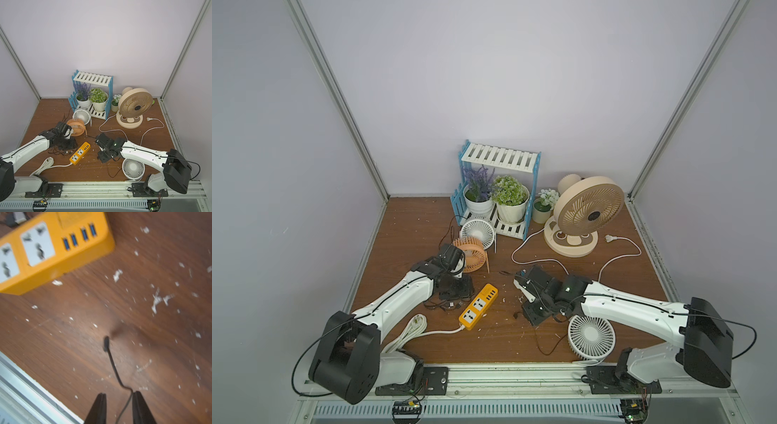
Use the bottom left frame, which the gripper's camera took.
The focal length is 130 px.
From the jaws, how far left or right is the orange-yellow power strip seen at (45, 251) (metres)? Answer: Left by 0.075 metres
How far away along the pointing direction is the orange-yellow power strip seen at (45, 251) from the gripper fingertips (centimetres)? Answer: Approx. 9.6 centimetres
